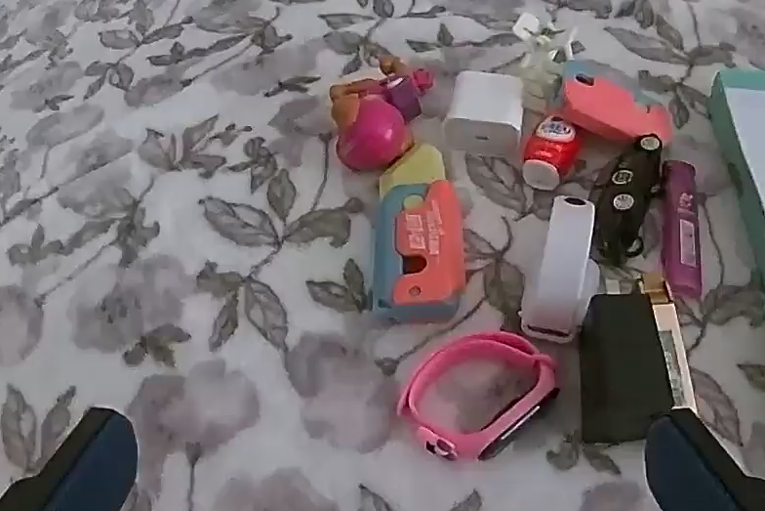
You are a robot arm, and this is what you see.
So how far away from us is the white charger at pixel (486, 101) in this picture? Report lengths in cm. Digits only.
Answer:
32.1
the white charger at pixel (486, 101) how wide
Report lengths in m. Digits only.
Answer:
0.040
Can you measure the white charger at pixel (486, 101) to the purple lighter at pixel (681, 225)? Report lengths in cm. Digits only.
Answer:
12.4
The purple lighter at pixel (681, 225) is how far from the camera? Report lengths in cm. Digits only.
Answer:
27.8
